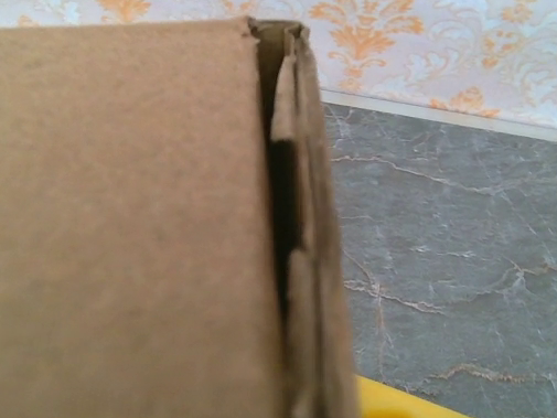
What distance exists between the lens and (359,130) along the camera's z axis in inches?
9.47

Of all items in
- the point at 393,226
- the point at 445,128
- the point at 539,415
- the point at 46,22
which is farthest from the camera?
the point at 46,22

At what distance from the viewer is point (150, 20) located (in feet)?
0.853

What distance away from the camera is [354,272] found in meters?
0.199

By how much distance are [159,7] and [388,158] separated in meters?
0.158

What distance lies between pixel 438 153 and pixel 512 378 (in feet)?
0.381

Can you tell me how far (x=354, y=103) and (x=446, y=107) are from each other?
55 millimetres

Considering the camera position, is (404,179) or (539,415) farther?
(404,179)

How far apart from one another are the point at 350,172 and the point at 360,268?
0.054 m

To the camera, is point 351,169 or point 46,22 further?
point 46,22

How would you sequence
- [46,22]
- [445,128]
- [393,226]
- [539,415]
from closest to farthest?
[539,415] → [393,226] → [445,128] → [46,22]

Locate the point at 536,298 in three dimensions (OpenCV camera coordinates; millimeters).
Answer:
(118, 41, 194)

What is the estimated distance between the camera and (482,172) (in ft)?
0.749

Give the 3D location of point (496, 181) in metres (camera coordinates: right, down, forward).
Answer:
(0.115, -0.014, 0.226)

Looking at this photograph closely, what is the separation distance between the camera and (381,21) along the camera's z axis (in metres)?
0.231

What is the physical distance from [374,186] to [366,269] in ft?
0.152

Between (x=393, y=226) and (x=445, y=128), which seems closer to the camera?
(x=393, y=226)

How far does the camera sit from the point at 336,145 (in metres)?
0.235

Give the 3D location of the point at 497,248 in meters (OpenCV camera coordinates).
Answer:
(0.106, 0.019, 0.206)

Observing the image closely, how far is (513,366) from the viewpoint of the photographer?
0.179m

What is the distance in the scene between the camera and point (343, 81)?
10.53 inches

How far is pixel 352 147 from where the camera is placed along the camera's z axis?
235mm

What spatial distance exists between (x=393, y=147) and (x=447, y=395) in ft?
0.414
